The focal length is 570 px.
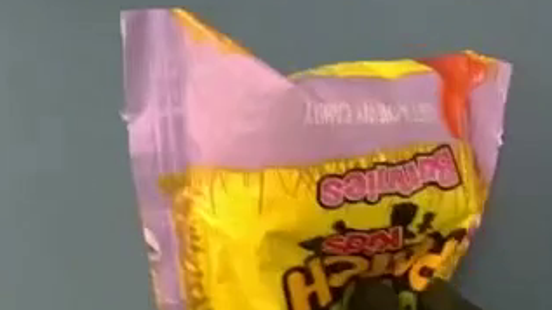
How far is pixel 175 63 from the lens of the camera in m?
0.087

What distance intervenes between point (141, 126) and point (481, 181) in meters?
0.059

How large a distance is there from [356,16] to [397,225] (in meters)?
0.050

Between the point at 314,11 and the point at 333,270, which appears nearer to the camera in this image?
the point at 333,270

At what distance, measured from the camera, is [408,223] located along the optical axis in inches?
3.59

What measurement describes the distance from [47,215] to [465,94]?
0.097m

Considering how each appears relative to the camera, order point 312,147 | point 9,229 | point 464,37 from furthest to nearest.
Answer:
point 9,229, point 464,37, point 312,147

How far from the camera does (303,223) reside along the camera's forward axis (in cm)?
8.9

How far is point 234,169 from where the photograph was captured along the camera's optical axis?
0.287ft

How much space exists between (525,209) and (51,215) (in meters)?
0.104

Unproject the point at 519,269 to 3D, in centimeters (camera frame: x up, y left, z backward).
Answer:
(-2.1, -4.6, -10.1)

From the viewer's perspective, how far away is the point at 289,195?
0.088 m

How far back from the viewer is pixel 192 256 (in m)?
0.092

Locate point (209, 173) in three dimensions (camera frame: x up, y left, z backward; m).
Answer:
(-0.003, 0.010, -0.088)

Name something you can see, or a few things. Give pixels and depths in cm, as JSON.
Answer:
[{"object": "yellow candy packet", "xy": [317, 234], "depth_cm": 9.0}]

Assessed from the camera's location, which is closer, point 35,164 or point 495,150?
point 495,150

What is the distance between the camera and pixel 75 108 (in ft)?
0.456

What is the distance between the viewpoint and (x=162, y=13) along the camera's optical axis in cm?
8.6
